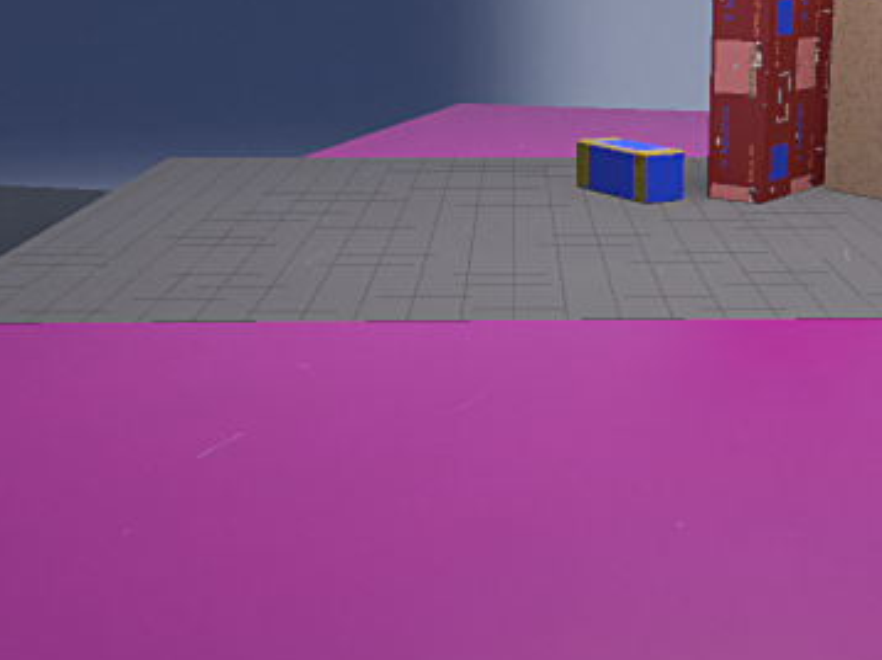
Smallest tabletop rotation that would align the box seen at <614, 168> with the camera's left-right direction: 61 degrees
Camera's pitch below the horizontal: 16 degrees
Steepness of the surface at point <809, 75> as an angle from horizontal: 90 degrees
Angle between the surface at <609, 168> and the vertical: 0 degrees
